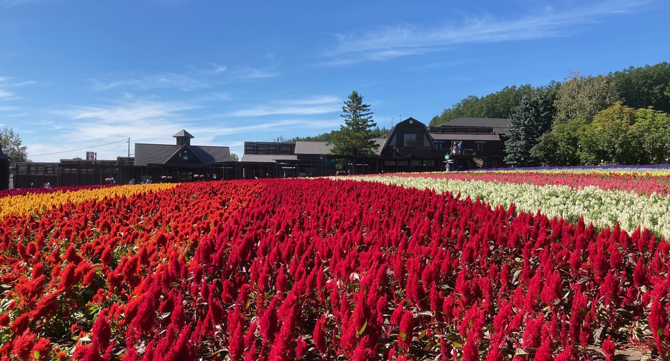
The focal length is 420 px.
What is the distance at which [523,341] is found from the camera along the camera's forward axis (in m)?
2.40

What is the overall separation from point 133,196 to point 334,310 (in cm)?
902

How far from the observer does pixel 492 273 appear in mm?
3336

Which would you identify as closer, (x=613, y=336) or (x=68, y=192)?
(x=613, y=336)

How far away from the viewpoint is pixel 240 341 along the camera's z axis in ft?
7.01

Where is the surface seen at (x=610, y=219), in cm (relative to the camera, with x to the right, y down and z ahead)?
(433, 61, 664)

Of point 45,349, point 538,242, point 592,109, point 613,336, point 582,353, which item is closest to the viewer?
point 45,349

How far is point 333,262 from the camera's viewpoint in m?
3.71

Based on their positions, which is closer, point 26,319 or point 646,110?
point 26,319

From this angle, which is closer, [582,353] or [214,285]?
[582,353]

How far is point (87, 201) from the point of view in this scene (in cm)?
955

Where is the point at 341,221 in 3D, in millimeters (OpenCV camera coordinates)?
(94, 595, 6070)

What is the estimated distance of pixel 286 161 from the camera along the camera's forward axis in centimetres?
4581

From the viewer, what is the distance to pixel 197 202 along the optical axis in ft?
32.7

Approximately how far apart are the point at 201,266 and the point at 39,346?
1.34 metres

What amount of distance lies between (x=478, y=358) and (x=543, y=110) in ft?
184

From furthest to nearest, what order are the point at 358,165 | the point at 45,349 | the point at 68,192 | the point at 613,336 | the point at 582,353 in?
the point at 358,165 > the point at 68,192 > the point at 613,336 > the point at 582,353 > the point at 45,349

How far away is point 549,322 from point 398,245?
1.87 metres

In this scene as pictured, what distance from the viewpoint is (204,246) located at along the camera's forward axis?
3930mm

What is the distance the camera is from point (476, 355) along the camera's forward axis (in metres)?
2.06

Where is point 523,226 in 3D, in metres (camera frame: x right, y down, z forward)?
(2.19, 0.54, 4.90)

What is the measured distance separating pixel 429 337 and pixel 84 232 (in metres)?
4.44

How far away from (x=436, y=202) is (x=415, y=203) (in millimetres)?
426
